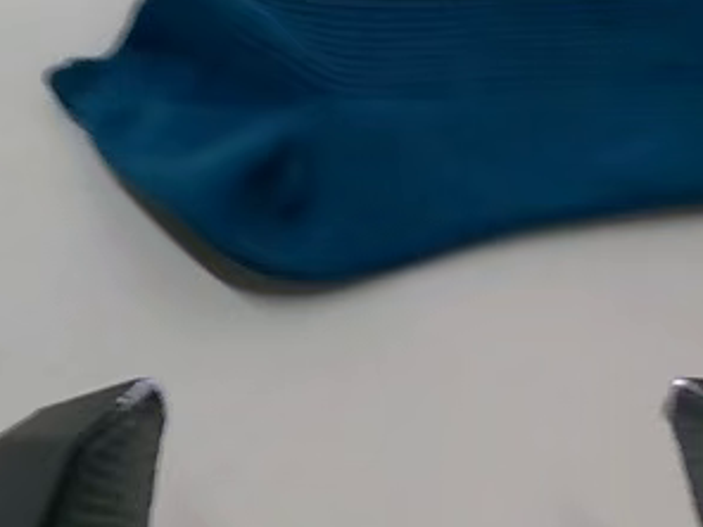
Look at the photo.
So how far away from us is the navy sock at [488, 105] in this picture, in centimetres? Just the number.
20.8

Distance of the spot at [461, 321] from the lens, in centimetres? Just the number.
17.0

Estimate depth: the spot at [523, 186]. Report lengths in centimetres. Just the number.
19.2

